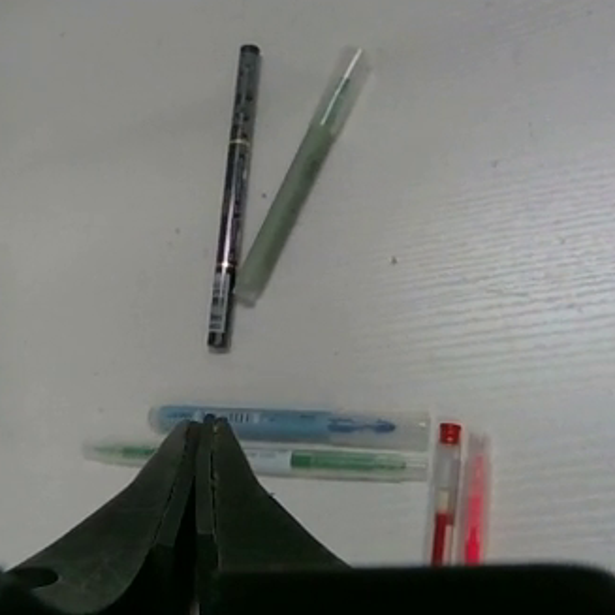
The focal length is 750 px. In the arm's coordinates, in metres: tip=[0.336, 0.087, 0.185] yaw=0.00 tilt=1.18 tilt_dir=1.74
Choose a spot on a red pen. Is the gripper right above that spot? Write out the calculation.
Red pen: at (446, 465)
Spot straight below the gripper: (375, 486)
Gap right in the image ≈ 0.028 m
Gap up in the image ≈ 0.006 m
Image right, in the arm's axes = (cos(yaw), sin(yaw)) = (cos(0.00), sin(0.00)) = (1.000, 0.000)
Image up, in the arm's axes = (-sin(yaw), cos(yaw)) = (0.000, 1.000)
Move = gap right · image right + gap up · image up = 0.028 · (1.000, 0.000) + 0.006 · (0.000, 1.000) = (0.028, 0.006) m
Goal = tip + move = (0.336, 0.087) + (0.028, 0.006) = (0.364, 0.093) m
Distance to move = √(0.028² + 0.006²) = 0.029 m
Lined up (within 0.02 m)? 0.029 ≥ 0.02, so no
